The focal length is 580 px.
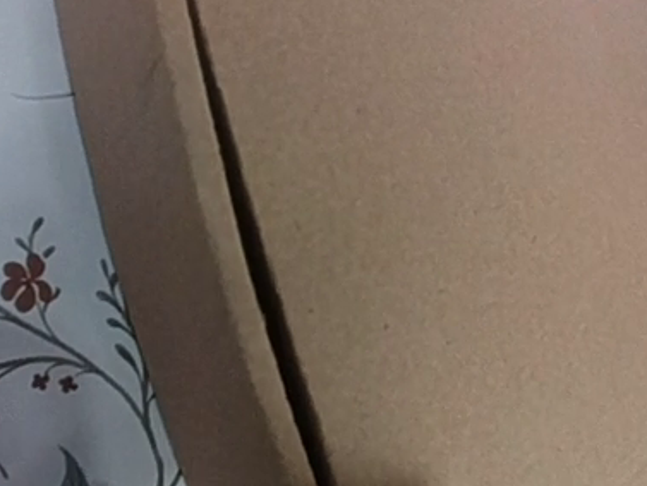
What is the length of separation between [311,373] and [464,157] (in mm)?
56

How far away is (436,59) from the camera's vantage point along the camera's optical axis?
0.12 m

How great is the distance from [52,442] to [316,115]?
9.3 centimetres

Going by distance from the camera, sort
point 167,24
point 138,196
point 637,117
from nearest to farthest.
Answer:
point 167,24
point 138,196
point 637,117

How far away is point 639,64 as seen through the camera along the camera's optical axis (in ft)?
0.63

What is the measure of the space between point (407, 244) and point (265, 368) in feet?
0.11

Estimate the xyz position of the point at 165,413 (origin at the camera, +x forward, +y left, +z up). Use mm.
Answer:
(130, 37, -40)

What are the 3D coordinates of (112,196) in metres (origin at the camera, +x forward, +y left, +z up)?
(0.120, 0.045, 0.010)

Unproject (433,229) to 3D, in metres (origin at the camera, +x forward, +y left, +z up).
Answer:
(0.106, -0.020, 0.002)

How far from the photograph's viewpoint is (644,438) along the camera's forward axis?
147 mm

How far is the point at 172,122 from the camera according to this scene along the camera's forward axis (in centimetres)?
8.6

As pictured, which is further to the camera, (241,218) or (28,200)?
(28,200)

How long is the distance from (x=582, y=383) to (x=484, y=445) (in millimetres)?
39

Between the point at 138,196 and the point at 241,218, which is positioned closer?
the point at 241,218

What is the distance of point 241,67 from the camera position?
0.09 metres

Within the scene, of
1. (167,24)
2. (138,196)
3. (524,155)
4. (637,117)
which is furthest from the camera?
(637,117)

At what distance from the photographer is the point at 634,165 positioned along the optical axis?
0.17 m

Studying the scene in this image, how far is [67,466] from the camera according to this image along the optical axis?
11.9cm

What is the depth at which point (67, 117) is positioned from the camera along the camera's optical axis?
0.13 m

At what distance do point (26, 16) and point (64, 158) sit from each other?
0.04 metres

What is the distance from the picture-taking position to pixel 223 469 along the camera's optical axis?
0.351 feet

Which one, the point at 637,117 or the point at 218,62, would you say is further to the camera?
the point at 637,117

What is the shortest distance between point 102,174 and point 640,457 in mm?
163
